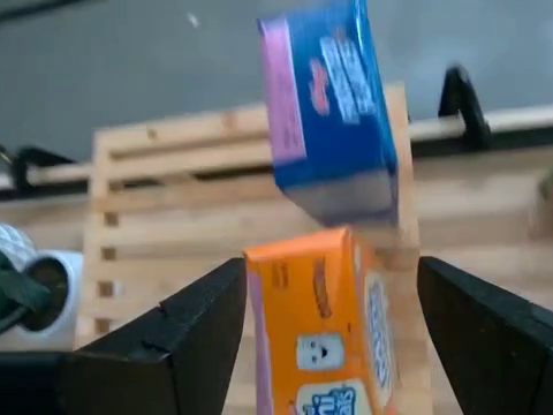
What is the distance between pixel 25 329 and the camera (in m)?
0.43

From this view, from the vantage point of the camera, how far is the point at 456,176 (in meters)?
0.38

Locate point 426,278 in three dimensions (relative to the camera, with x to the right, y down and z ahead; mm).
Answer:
(40, 19, 96)

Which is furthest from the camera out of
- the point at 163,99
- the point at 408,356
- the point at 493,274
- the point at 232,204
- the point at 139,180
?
the point at 163,99

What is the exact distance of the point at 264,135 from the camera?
10.77 inches

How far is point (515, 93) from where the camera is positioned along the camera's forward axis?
1.16 m

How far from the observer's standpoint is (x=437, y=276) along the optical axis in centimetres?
8.9

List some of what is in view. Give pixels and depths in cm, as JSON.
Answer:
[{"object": "orange cereal box", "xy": [322, 311], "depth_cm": 10.8}]

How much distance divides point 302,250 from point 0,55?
252.0 cm

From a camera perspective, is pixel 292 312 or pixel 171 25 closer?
pixel 292 312

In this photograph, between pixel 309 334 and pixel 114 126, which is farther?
pixel 114 126

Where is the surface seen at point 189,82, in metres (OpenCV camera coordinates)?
(-0.362, -0.526, 1.593)

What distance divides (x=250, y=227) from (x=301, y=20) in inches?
5.99

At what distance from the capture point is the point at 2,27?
2.07 meters

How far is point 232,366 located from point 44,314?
1.391ft

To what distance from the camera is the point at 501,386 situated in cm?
6.6

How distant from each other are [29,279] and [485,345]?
463 mm

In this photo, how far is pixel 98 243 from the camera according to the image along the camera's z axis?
30.3cm
